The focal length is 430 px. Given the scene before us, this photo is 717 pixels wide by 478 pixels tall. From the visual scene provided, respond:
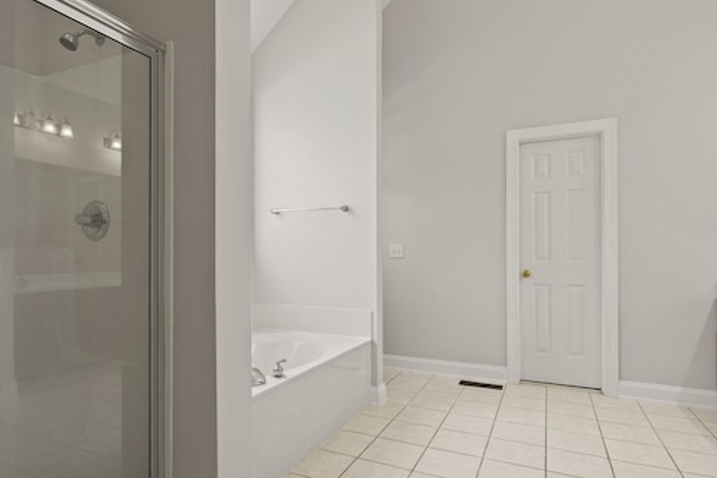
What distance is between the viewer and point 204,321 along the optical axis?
5.01 ft

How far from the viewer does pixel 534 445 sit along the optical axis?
2.37 meters

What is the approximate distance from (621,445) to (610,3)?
9.92ft

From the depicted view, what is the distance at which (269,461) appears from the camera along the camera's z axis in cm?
188

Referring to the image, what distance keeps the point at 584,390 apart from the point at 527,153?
1.87 meters

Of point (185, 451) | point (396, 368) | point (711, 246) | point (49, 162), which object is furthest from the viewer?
point (396, 368)

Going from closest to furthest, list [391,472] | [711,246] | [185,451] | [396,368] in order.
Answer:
[185,451]
[391,472]
[711,246]
[396,368]

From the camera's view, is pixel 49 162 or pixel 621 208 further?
pixel 621 208

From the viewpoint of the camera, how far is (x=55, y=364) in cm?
129

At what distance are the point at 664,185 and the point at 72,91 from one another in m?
3.52

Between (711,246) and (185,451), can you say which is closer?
(185,451)

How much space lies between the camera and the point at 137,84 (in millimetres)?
1557

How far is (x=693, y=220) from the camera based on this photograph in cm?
308

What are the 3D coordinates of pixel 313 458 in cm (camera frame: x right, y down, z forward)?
(-23, 112, 216)

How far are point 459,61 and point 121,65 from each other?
2947 millimetres

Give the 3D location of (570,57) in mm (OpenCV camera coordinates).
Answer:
(1597, -1370, 3423)

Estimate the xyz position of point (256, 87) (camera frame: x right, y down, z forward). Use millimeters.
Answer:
(-859, -1255, 3618)

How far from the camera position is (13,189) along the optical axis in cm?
119

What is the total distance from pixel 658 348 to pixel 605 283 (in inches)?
21.9

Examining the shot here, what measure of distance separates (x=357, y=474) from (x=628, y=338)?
2328 millimetres

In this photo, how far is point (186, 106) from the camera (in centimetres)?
159

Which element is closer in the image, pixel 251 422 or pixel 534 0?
pixel 251 422

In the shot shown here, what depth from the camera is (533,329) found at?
3516 mm
